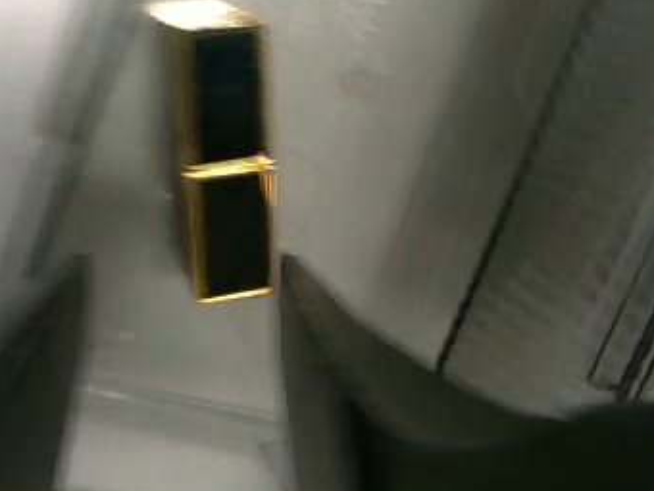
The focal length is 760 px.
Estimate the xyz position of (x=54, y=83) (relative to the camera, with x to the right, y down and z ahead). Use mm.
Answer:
(-74, -44, 194)

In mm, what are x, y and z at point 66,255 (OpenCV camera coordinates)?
(-76, 3, 213)

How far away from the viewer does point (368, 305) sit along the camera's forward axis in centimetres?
26.2

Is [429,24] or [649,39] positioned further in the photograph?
[429,24]

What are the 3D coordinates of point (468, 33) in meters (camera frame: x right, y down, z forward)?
(0.043, -0.066, 0.239)

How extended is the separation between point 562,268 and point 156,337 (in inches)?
4.88

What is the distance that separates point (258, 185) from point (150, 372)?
78mm

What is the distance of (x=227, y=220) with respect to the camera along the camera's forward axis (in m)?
0.20

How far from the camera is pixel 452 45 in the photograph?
0.24 metres

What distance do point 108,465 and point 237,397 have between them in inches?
1.88

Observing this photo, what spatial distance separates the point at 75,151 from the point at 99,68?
0.96 inches

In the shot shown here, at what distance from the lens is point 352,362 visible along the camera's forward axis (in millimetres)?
94

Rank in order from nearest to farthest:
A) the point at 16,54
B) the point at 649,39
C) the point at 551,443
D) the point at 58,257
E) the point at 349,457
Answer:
the point at 551,443, the point at 349,457, the point at 649,39, the point at 16,54, the point at 58,257

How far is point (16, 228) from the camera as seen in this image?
204mm

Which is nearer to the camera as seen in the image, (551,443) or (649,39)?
(551,443)

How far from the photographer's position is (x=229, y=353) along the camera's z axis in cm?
24.8

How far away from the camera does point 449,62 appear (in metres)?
0.24

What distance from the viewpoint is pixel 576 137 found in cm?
17.8

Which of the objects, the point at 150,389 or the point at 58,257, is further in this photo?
the point at 150,389

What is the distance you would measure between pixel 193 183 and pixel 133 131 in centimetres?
3.0

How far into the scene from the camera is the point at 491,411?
80 millimetres

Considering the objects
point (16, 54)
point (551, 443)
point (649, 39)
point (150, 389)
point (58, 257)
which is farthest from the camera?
point (150, 389)
